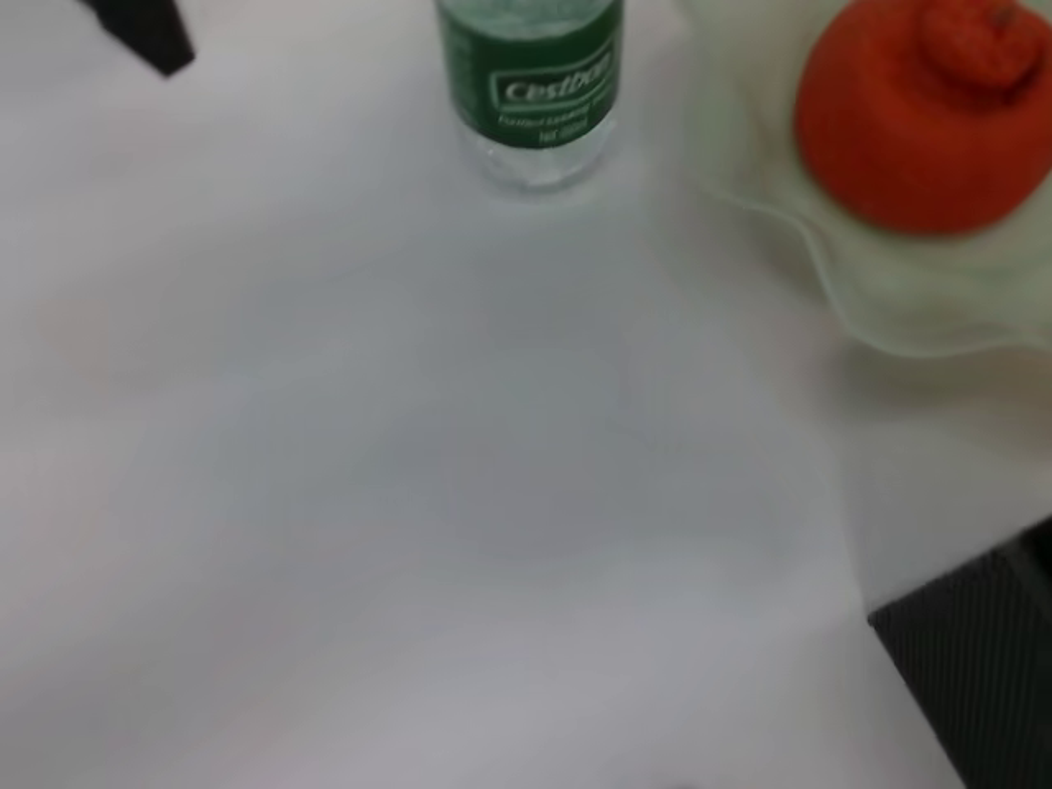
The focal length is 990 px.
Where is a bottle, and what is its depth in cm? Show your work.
Location: (531, 64)
Edge pixels: (452, 95), (617, 95)
Size in pixels = 617 − 452 = 165 px
Physical size ≈ 5.4 cm
Distance from the camera = focal length × physical size ÷ size in pixels = 990 × 5.4 ÷ 165 = 32.4 cm
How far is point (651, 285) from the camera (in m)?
0.351
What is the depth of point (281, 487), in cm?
32.5
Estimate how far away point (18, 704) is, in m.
0.301
